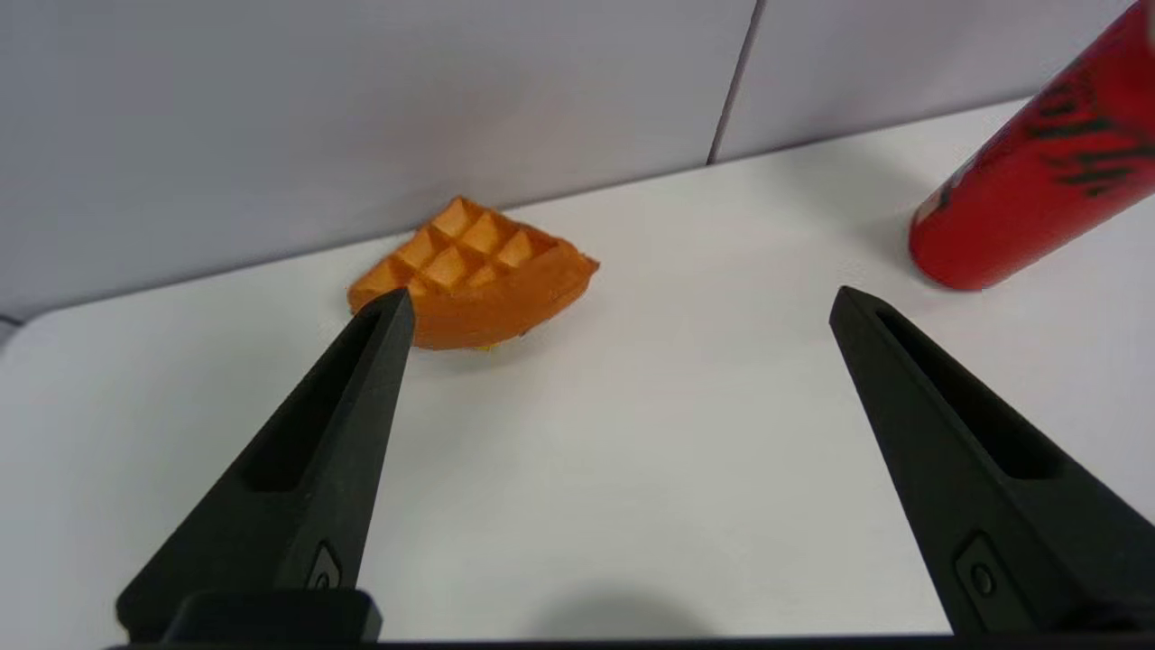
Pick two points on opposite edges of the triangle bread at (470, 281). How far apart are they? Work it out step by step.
Physical size ≈ 7.1 cm
Edges: (423, 225), (516, 337)
Size in the image = √((516 - 423)² + (337 - 225)²) = 146 px
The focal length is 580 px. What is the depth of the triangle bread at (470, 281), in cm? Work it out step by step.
Distance = focal length · physical size / size in the image = 580 · 7.1 / 146 = 28.2 cm
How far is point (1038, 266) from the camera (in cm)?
32.3
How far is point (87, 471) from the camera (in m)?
0.29
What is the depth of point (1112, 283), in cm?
31.8
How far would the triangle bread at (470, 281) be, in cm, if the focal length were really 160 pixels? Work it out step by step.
Distance = focal length · physical size / size in the image = 160 · 7.1 / 146 = 7.8 cm
